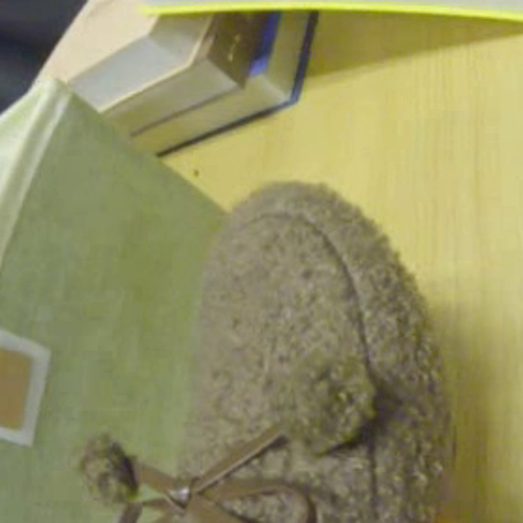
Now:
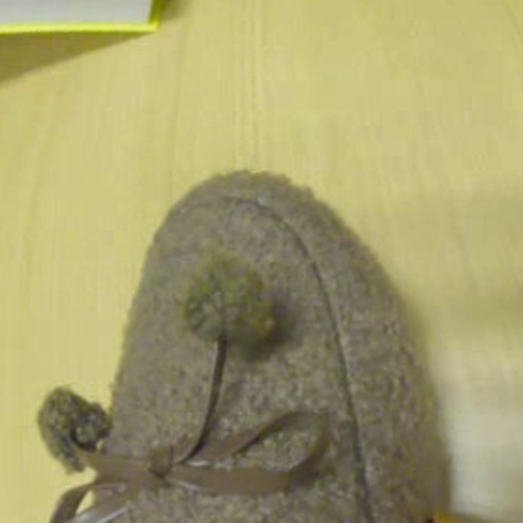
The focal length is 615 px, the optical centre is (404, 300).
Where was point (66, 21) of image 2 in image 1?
[474, 6]
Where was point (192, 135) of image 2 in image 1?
out of view
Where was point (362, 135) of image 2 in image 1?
out of view
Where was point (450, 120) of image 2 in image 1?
out of view
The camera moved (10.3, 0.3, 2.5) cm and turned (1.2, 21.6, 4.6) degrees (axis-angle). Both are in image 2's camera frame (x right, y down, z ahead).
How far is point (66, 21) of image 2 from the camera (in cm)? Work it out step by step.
In image 1: (474, 6)
Lens distortion: too large to triangulate
Estimated depth ≈ 28.3 cm
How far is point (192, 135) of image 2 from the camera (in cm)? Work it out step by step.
In image 1: out of view, so can't triangulate
Estimated depth ≈ 26.6 cm
